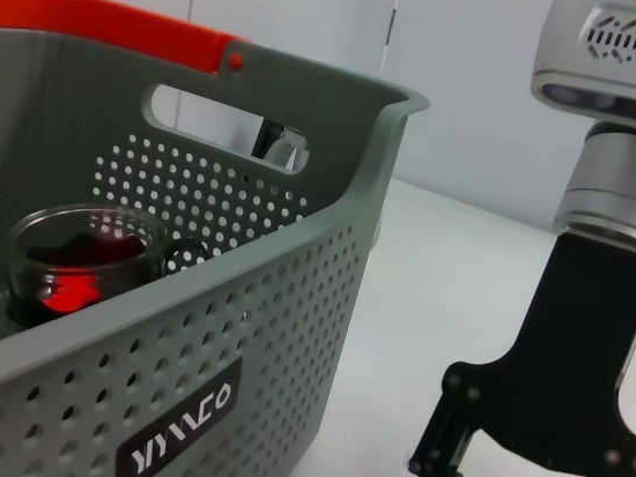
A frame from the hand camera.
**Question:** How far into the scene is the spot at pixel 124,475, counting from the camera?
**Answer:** 19.9 centimetres

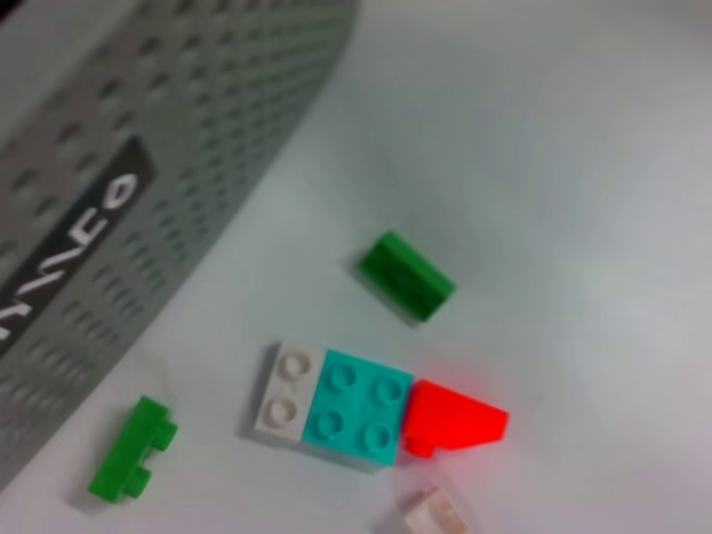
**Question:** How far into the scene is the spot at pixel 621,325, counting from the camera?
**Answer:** 25.2 centimetres

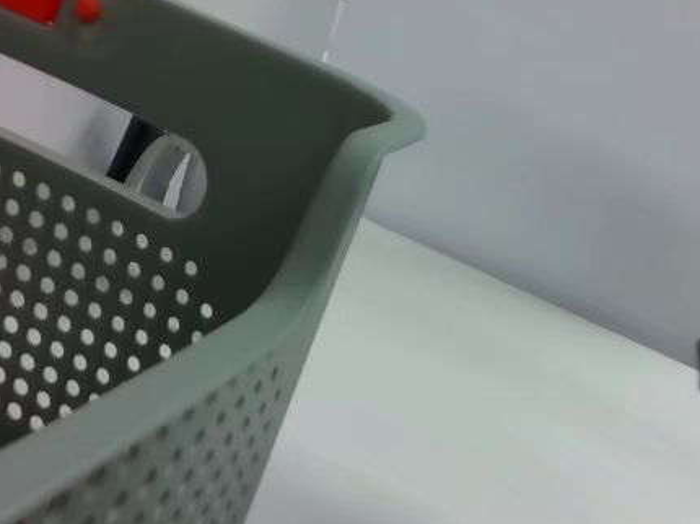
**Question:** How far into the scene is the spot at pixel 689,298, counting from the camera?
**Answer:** 79.0 centimetres

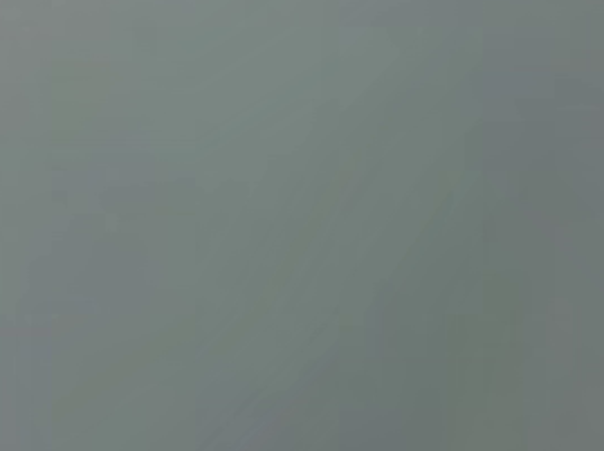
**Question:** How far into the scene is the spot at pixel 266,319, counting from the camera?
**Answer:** 16.9 centimetres

